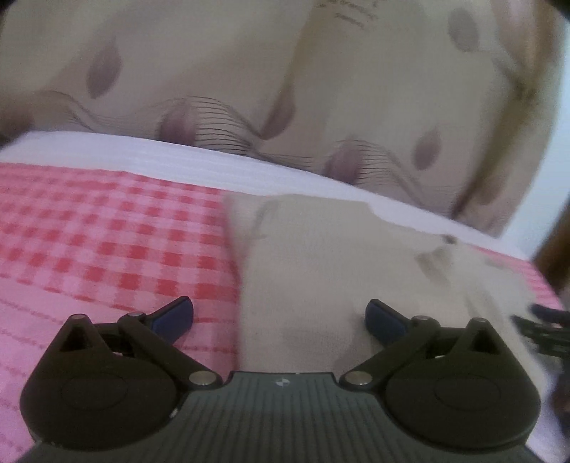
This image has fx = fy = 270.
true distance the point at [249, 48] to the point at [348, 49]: 0.123 m
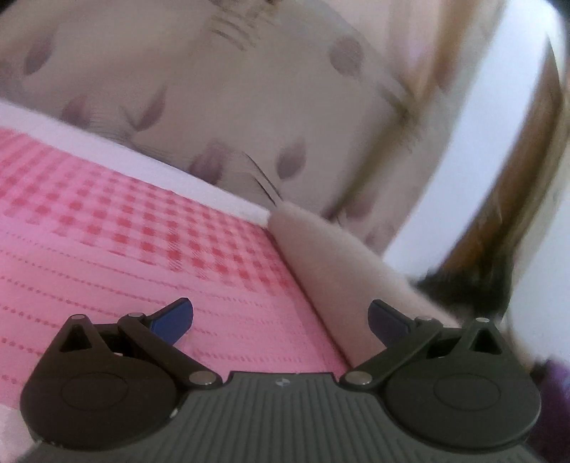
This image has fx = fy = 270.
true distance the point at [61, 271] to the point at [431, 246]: 0.963 m
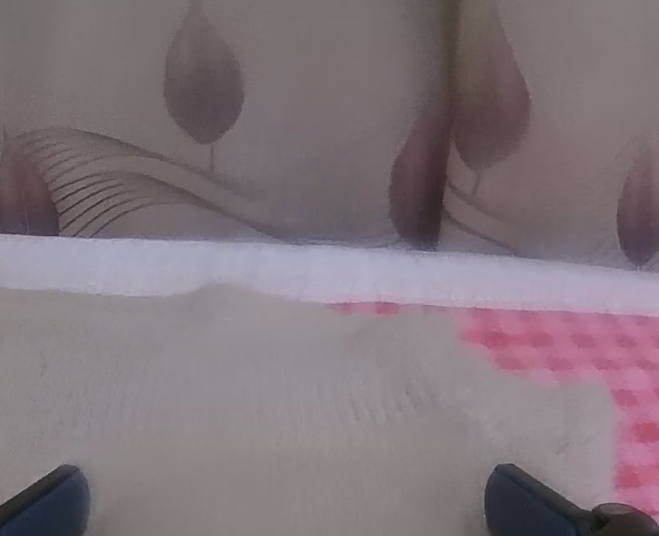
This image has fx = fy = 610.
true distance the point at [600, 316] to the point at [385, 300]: 0.124 m
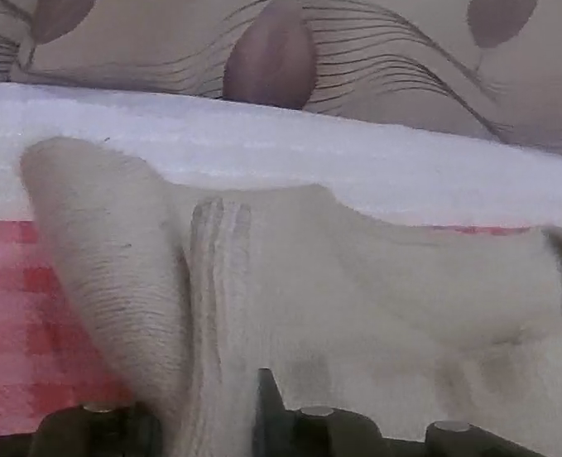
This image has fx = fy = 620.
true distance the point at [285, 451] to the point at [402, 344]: 0.148 m
